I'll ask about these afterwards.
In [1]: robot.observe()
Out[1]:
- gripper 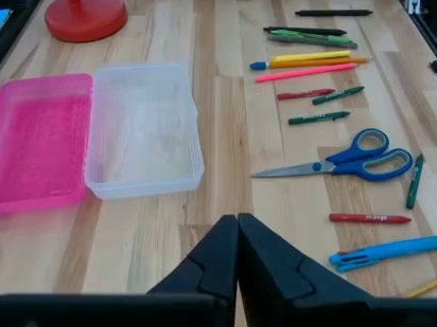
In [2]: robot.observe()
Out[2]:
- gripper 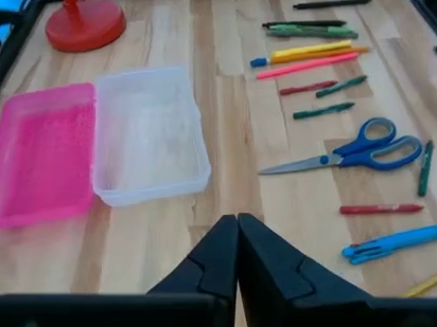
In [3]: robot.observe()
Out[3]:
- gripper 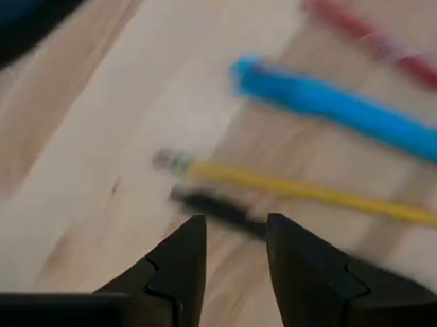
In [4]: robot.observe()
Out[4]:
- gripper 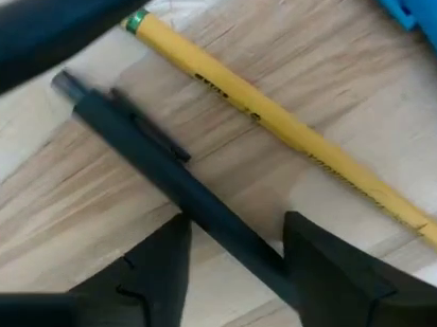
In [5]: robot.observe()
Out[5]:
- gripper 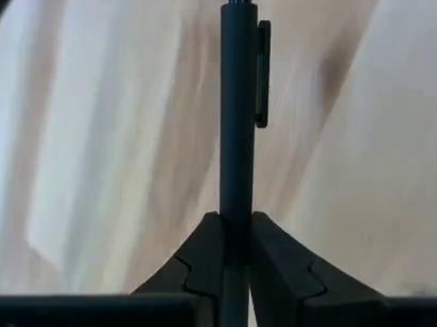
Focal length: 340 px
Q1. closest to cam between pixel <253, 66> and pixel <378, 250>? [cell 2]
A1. Pixel <378, 250>.

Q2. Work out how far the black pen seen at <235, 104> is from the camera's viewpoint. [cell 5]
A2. Around 9.0 centimeters.

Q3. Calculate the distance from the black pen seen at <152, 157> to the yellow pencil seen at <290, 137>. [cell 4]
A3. Around 3.6 centimeters.

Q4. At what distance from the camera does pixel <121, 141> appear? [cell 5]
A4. Around 20.0 centimeters.

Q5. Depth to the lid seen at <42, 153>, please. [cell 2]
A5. Around 45.3 centimeters.

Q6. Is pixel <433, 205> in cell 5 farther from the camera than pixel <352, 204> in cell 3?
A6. No.

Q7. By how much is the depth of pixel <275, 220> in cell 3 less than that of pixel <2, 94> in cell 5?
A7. 15.8 centimeters.

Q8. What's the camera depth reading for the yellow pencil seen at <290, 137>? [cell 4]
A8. Around 9.0 centimeters.

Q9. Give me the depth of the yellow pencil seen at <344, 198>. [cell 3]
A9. Around 17.7 centimeters.

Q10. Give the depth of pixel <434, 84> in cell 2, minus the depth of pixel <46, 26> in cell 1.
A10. -12.5 centimeters.

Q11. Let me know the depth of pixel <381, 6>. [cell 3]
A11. Around 18.3 centimeters.

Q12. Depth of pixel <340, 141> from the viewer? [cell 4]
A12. Around 9.0 centimeters.

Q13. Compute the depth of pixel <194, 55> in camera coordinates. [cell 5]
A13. Around 16.9 centimeters.

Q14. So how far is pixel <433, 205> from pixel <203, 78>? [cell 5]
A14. Around 11.0 centimeters.

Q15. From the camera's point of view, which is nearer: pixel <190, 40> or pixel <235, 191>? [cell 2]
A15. Pixel <235, 191>.

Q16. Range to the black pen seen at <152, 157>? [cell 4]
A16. Around 9.0 centimeters.

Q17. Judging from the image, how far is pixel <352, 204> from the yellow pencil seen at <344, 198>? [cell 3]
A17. Around 0.5 centimeters.

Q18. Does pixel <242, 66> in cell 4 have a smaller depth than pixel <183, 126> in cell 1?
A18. Yes.

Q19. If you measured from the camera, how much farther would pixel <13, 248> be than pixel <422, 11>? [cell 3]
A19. Around 2.8 centimeters.

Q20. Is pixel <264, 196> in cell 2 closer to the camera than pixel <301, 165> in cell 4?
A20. No.

